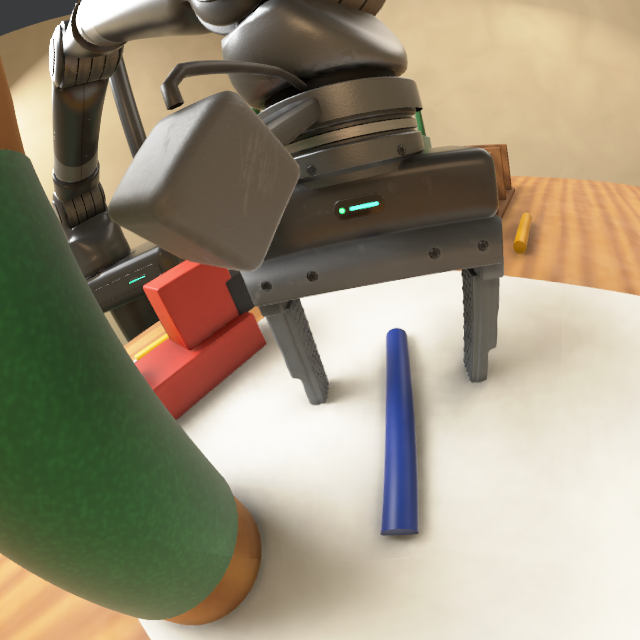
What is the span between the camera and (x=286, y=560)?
10.6cm

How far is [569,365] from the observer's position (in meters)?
0.144

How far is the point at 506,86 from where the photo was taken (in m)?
1.398

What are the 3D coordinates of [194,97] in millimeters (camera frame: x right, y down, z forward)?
(-966, -1713, 1806)

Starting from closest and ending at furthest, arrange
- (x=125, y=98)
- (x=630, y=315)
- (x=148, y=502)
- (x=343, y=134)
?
(x=148, y=502)
(x=343, y=134)
(x=630, y=315)
(x=125, y=98)

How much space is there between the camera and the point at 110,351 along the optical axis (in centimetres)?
6.9

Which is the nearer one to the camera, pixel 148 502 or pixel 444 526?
pixel 148 502

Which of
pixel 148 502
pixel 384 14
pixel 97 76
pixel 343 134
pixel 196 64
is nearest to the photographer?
pixel 196 64

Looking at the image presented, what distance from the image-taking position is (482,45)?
1.298 meters

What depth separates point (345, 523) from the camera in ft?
0.381

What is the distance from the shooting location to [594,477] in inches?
3.42

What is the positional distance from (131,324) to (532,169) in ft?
8.038

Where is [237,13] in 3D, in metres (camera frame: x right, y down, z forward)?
(-0.029, -0.109, 0.068)

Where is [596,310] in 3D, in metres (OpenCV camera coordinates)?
(0.213, -0.007, 0.170)

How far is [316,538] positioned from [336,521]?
0.040 feet

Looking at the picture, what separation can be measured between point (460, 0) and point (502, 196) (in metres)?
2.208

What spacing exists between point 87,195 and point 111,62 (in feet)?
1.222

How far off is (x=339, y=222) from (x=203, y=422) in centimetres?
16.4

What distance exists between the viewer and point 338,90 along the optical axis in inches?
3.02

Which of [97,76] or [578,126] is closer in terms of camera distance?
[97,76]

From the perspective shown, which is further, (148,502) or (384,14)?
(384,14)

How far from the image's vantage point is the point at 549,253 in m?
0.272

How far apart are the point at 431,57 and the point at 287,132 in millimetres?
2544
